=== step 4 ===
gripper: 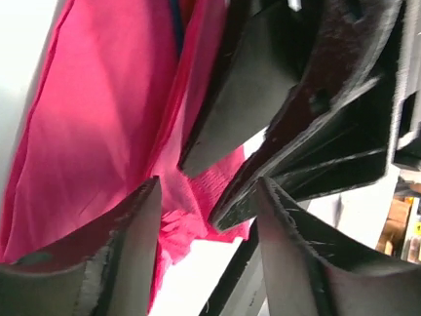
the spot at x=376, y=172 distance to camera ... 16.4 cm
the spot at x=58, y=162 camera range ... 12.4 cm
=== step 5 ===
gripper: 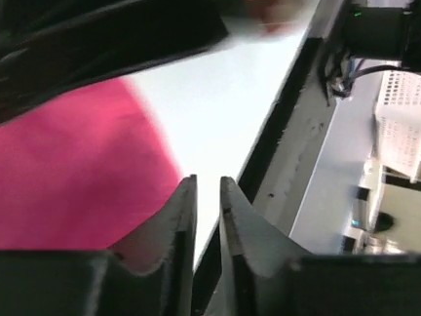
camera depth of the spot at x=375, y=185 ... 112.5 cm
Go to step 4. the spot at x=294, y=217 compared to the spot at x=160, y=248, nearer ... the spot at x=294, y=217
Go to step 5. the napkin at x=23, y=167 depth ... 13.3 cm
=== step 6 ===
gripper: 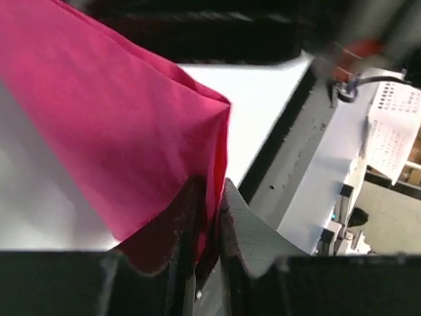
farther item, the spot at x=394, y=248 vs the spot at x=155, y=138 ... the spot at x=394, y=248
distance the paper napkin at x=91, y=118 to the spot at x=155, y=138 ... 2.1 cm
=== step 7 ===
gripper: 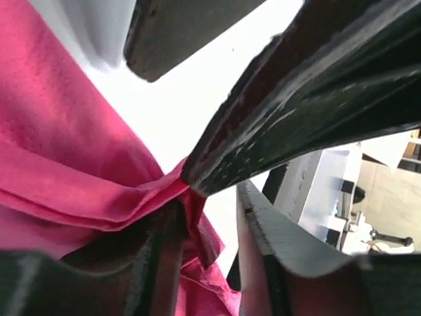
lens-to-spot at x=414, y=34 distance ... 6.9 cm
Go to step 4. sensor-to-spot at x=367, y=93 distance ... 14.1 cm
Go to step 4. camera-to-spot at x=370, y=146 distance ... 15.7 cm
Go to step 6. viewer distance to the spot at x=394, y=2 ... 7.7 cm
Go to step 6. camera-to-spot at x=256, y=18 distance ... 9.3 cm
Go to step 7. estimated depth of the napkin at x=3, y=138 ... 8.4 cm
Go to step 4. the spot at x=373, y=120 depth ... 14.9 cm
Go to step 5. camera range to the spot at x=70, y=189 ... 15.0 cm
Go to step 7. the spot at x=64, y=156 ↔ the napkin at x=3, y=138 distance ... 1.9 cm
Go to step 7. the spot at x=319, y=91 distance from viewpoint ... 7.6 cm
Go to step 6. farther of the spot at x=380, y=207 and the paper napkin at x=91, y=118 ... the spot at x=380, y=207
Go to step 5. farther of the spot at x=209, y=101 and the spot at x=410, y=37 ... the spot at x=410, y=37
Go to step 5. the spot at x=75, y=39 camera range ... 9.5 cm
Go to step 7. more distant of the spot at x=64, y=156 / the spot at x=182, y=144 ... the spot at x=182, y=144
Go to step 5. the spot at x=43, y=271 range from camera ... 3.4 cm
